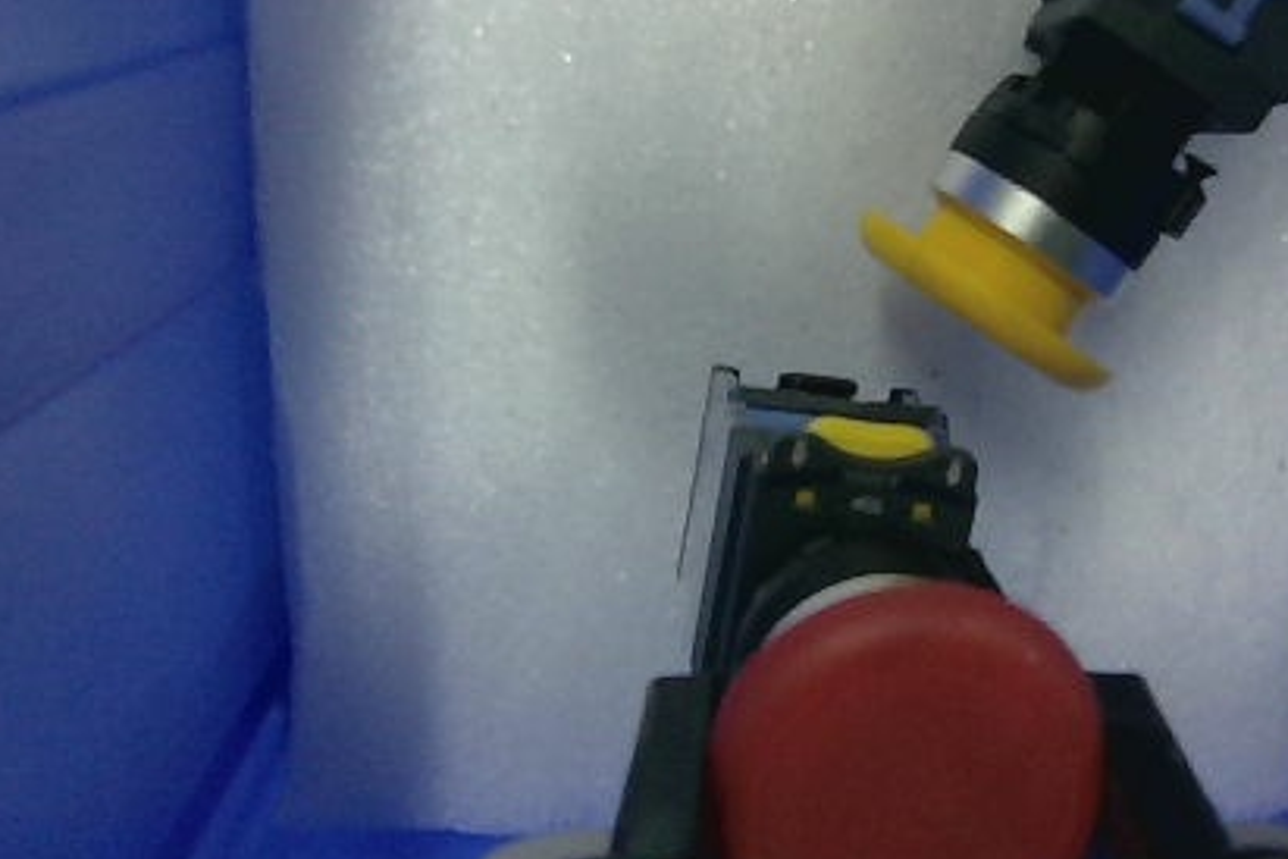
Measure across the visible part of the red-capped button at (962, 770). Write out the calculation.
True size: about 3.5 cm
Opposite edges: (723, 818), (1101, 743)
Size in pixels = sqrt((1101 - 723)^2 + (818 - 743)^2) = 385 px
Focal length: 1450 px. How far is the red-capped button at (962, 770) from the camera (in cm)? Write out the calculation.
Depth = focal length * true size / size in pixels = 1450 * 3.5 / 385 = 13.2 cm
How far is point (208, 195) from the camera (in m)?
0.193
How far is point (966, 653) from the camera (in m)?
0.129
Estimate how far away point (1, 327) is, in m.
0.141
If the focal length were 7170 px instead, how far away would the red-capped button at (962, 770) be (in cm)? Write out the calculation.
Depth = focal length * true size / size in pixels = 7170 * 3.5 / 385 = 65.2 cm
